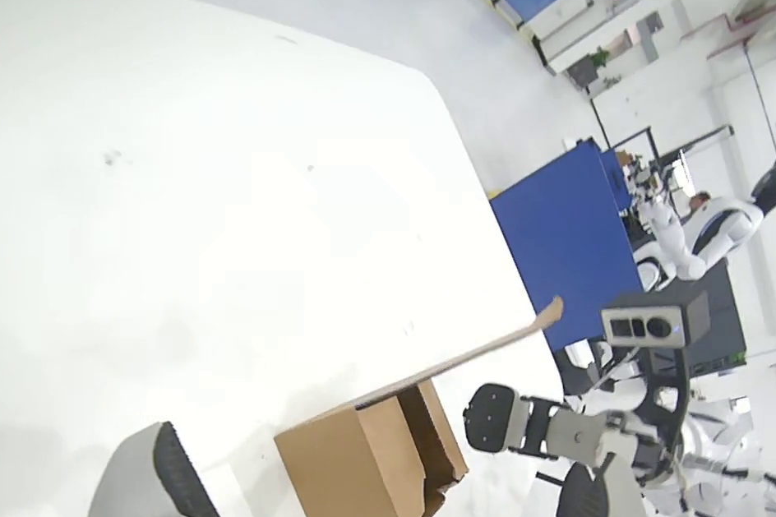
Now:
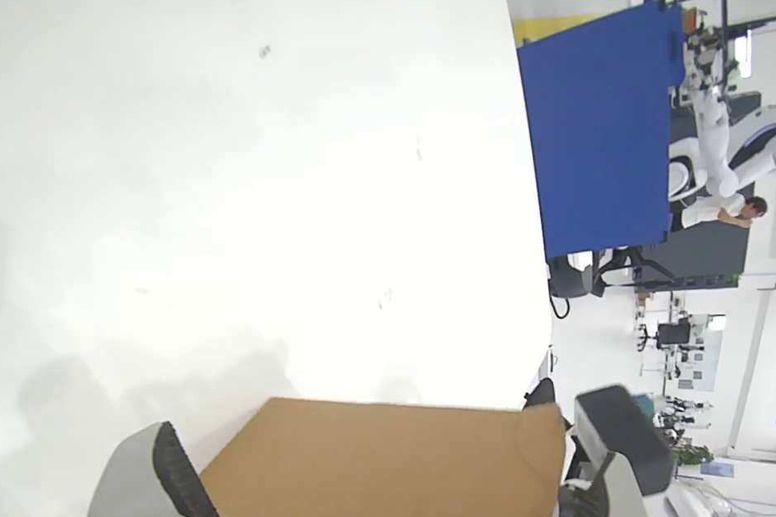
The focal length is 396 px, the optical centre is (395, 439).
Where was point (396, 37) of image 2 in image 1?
[390, 163]
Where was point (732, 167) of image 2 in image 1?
[695, 253]
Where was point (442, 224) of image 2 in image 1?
[443, 281]
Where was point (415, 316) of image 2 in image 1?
[432, 342]
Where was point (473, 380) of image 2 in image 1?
hidden
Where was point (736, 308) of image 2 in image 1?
[755, 388]
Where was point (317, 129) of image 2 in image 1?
[344, 208]
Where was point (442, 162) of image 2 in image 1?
[436, 240]
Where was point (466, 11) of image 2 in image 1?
[437, 151]
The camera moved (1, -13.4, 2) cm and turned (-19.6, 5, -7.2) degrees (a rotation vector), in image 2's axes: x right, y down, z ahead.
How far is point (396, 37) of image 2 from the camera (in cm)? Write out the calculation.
Same point in image 1: (390, 163)
Lens distortion: too large to triangulate
Depth ≈ 29.4 cm
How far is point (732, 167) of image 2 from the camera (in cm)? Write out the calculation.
Same point in image 1: (695, 253)
Lens distortion: too large to triangulate
Depth ≈ 164.9 cm
